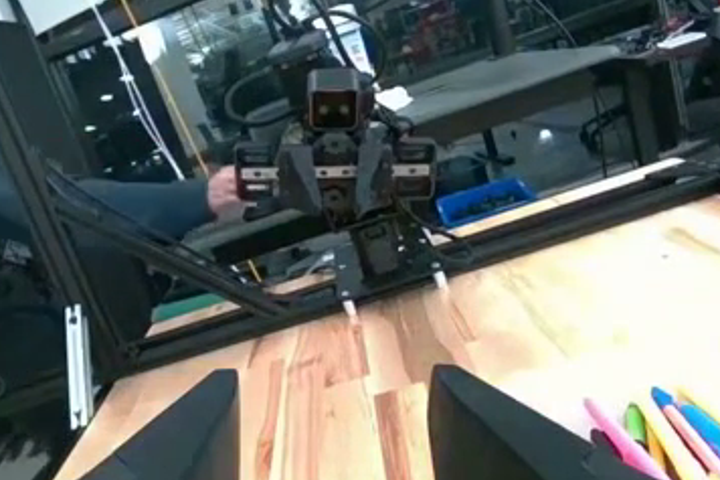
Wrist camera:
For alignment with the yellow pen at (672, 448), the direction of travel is right.
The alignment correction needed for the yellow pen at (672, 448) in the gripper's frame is 20.6 cm right and 15.3 cm down.
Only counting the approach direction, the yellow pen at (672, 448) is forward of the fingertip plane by 20.1 cm.
